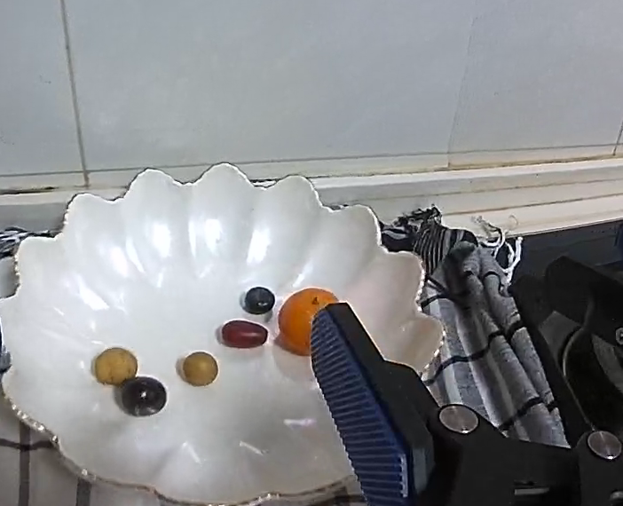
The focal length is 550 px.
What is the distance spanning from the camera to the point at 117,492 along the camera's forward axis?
292 millimetres

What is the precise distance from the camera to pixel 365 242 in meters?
0.42

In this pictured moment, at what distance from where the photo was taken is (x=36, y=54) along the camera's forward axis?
0.35 meters

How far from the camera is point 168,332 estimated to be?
1.254 ft

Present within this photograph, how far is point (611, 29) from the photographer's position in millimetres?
474

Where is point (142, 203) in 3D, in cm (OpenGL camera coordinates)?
(-13.2, 3.8, -41.3)

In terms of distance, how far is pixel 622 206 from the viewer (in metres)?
0.60

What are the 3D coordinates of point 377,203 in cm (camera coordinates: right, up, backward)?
(6.3, 4.4, -51.3)

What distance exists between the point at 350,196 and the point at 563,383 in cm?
25.5

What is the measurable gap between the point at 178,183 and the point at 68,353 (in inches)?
6.54

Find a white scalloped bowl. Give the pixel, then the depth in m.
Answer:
[187,223], 0.431 m

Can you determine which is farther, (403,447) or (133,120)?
(133,120)

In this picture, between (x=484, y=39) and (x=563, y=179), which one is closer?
(x=484, y=39)

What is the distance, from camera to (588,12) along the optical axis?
45.3cm

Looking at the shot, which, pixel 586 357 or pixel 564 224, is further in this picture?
pixel 564 224

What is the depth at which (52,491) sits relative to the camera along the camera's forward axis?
0.28m

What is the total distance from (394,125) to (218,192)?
16.9cm

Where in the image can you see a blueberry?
(257, 300)

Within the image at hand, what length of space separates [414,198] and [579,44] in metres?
0.23

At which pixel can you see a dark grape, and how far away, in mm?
(142, 396), 318 mm
